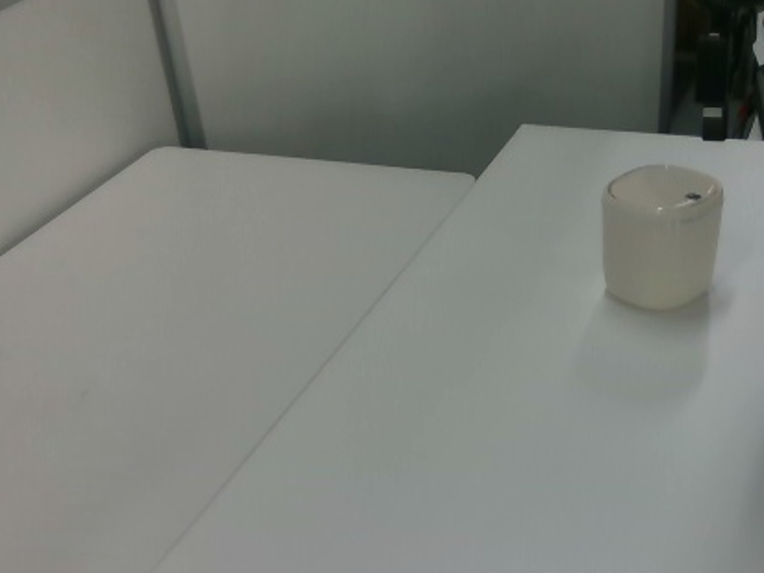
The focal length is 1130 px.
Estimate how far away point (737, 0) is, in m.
0.956
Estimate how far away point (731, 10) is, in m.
0.962
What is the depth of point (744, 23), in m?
1.011
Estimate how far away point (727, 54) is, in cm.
95.6
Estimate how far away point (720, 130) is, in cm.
101.5
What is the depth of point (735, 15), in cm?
97.3
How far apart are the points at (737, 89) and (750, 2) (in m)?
0.133
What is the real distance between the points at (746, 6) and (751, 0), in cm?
0.6
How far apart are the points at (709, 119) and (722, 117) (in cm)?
1.2
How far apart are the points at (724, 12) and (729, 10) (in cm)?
0.5
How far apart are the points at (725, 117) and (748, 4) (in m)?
0.097
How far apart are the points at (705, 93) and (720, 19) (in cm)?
6.2
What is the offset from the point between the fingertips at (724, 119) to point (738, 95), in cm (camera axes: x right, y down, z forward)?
2.0, -3.0, 2.4
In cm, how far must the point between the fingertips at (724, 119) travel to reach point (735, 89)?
4.4
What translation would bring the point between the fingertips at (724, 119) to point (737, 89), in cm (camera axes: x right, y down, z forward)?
1.8, -3.4, 2.1
